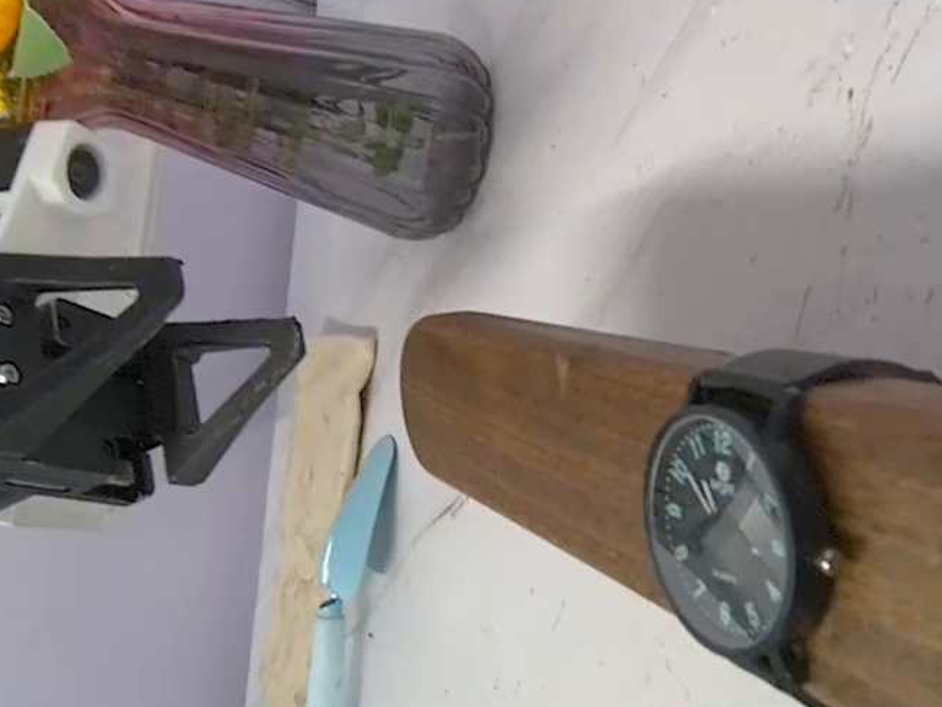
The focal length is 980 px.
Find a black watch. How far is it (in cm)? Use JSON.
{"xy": [739, 525], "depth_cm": 16.0}
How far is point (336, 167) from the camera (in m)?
0.49
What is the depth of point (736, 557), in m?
0.16
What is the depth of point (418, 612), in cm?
49.9
